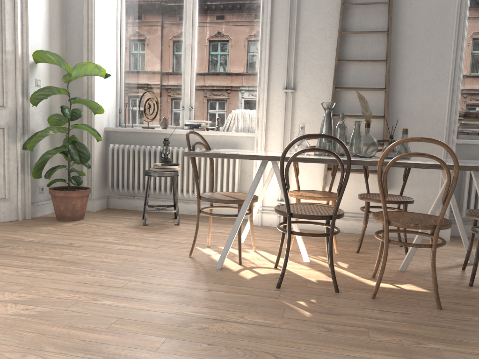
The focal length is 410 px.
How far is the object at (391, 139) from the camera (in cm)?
286.9
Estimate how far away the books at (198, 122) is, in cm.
464.0
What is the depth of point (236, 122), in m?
4.563
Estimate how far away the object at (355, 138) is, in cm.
299.7
